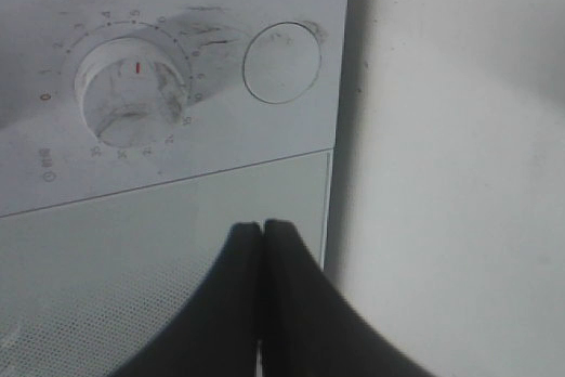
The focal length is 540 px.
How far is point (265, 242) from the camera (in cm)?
10.4
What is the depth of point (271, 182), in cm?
24.8
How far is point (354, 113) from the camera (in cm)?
26.6
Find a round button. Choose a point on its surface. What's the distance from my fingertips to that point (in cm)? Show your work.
Where the fingertips would meet: at (260, 261), depth: about 12.0 cm
Round button: at (283, 57), depth: about 22.2 cm
Ahead = object depth - fingertip depth = 22.2 - 12.0 = 10.2 cm
Right of the fingertips: about 1.0 cm
Down from the fingertips: about -5.7 cm
Total distance = sqrt(ahead^2 + right^2 + down^2) = sqrt(10.2^2 + 1.0^2 + (-5.7)^2) = 11.7 cm
